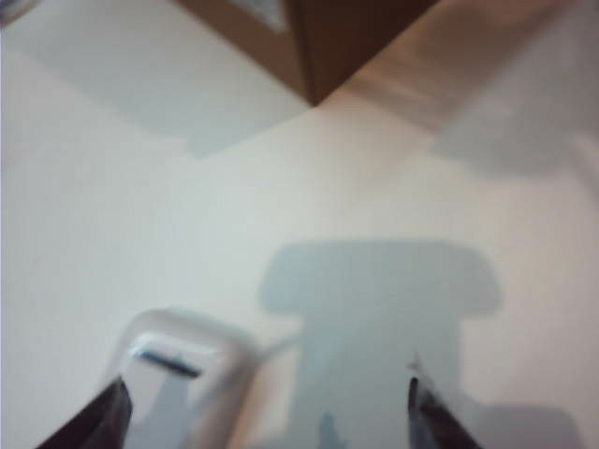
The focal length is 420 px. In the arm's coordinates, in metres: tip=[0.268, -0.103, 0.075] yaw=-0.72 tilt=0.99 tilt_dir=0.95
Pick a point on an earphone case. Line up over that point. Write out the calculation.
Earphone case: at (178, 374)
Spot straight below the gripper: (304, 412)
Gap right in the image ≈ -0.038 m
Gap up in the image ≈ 0.010 m
Image right, in the arm's axes = (cos(yaw), sin(yaw)) = (cos(-0.72), sin(-0.72)) = (0.752, -0.659)
Image up, in the arm's axes = (-sin(yaw), cos(yaw)) = (0.659, 0.752)
Move = gap right × image right + gap up × image up = -0.038 × (0.752, -0.659) + 0.010 × (0.659, 0.752) = (-0.022, 0.033) m
Goal = tip + move = (0.268, -0.103) + (-0.022, 0.033) = (0.246, -0.070) m
Length of the move = √((-0.022)² + 0.033²) = 0.040 m
Lined up to begin with (within 0.02 m)? 0.040 ≥ 0.02, so no
